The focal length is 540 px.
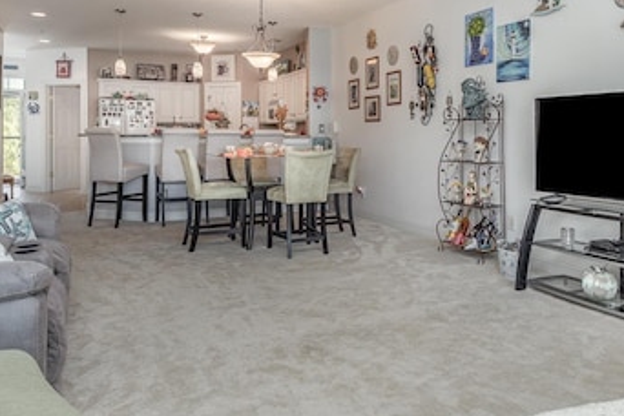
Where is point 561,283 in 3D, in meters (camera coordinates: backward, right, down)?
(-3.84, 1.83, 0.55)

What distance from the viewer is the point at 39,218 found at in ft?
12.1

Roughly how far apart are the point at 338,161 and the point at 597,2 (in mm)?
3245

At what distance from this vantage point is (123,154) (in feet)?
21.9

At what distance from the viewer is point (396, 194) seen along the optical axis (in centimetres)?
610

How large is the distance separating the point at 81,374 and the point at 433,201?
371 cm

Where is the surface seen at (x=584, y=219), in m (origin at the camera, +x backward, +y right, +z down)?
(-3.81, 2.03, 0.09)

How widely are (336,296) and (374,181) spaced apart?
10.1 feet

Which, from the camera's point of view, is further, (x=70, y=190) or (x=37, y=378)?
(x=70, y=190)

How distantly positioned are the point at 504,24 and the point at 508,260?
2.00 metres

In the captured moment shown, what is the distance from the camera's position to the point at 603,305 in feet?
10.7

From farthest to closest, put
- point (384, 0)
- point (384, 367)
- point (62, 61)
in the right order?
point (62, 61)
point (384, 0)
point (384, 367)

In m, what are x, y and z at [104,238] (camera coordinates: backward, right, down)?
(-5.83, -2.06, 0.27)

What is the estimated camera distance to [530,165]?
4233 millimetres

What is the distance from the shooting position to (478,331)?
2993mm

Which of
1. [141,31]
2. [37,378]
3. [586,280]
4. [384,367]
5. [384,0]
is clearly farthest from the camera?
[141,31]

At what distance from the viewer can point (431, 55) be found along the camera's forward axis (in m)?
5.20

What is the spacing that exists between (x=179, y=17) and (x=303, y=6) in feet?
5.99

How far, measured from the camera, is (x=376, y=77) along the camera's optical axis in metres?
6.37

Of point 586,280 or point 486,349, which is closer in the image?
point 486,349

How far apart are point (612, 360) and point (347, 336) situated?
1.32 meters

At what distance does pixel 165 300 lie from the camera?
3.73 m

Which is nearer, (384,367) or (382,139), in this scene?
(384,367)
